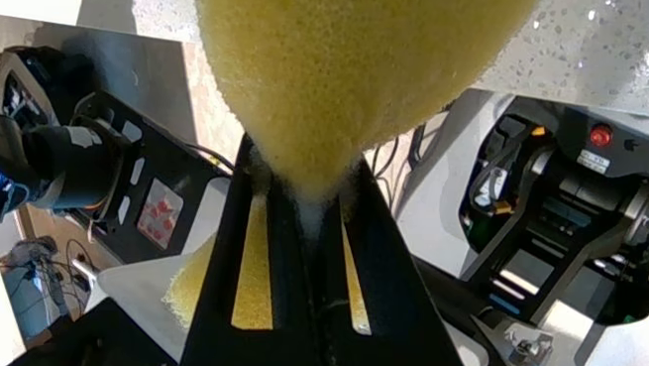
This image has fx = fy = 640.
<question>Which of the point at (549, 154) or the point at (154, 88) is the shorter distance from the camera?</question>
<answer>the point at (549, 154)</answer>
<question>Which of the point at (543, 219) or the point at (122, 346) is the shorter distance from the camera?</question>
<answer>the point at (122, 346)</answer>
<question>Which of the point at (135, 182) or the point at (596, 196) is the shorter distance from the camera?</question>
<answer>the point at (135, 182)</answer>
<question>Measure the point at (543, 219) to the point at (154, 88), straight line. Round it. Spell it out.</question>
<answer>one hundred thirty-nine centimetres</answer>
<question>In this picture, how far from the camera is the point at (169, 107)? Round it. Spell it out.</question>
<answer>two hundred three centimetres</answer>
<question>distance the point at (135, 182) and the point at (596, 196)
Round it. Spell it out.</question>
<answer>seventy-two centimetres</answer>
